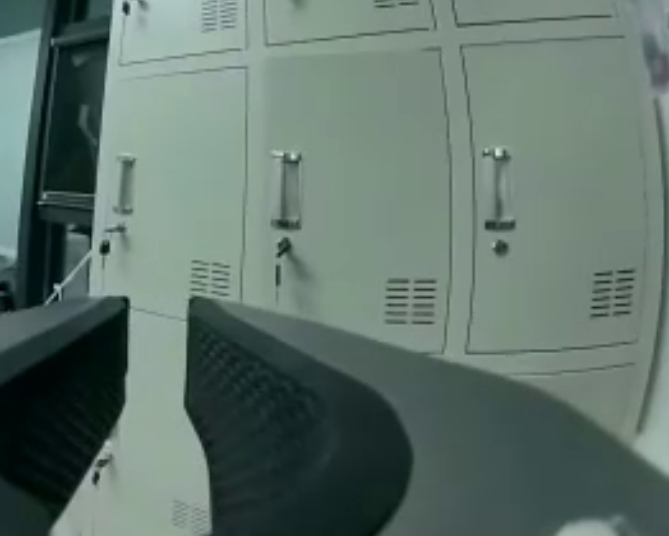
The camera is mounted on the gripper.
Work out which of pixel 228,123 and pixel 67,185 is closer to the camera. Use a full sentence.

For pixel 228,123 versus pixel 67,185, closer to the camera is pixel 228,123.

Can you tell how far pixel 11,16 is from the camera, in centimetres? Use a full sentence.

The estimated depth of pixel 11,16 from the camera is 134.3 centimeters.

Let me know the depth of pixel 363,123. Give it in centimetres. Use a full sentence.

From the viewpoint of this photo, pixel 363,123 is 54.6 centimeters away.

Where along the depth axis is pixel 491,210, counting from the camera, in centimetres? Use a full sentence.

Pixel 491,210 has a depth from the camera of 55.4 centimeters.

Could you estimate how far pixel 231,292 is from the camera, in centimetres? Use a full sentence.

By my estimate, pixel 231,292 is 60.2 centimeters from the camera.

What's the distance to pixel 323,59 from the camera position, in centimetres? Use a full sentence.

Seen from the camera, pixel 323,59 lies at a depth of 53.4 centimeters.

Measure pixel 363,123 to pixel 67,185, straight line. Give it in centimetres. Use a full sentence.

A string stretched from pixel 363,123 to pixel 67,185 would measure 155.0 centimeters.

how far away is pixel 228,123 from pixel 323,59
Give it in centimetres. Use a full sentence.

Pixel 323,59 and pixel 228,123 are 17.7 centimeters apart.

